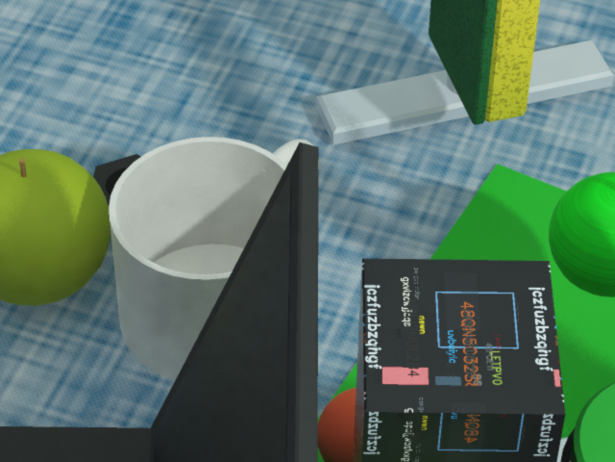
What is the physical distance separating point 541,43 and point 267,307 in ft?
1.330

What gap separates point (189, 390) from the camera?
0.803 meters

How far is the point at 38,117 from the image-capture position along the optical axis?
1020 mm

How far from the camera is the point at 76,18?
1075 mm

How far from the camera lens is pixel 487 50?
0.903 meters

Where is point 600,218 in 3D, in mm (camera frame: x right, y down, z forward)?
(129, -6, 833)

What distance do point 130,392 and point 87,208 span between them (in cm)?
8.9

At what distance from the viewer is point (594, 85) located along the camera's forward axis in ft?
3.381

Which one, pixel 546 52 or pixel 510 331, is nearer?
pixel 510 331

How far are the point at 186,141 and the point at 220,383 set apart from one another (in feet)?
0.594

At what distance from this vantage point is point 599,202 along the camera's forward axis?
836 millimetres

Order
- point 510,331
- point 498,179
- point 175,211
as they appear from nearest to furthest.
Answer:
1. point 510,331
2. point 175,211
3. point 498,179

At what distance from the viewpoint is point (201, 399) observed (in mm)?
778

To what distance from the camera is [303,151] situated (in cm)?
72.6

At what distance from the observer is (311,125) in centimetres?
101.8

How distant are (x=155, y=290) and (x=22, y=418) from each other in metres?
0.092

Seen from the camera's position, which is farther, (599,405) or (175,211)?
(175,211)

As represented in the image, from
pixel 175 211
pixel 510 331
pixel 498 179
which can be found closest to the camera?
pixel 510 331

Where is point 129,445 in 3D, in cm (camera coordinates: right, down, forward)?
(-8.1, 9.7, 85.5)

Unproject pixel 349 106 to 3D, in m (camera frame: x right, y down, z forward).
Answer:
(0.022, -0.066, 1.008)

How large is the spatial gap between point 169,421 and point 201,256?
14.0 centimetres

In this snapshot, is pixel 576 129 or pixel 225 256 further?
pixel 576 129

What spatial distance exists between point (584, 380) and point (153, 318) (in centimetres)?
20.7
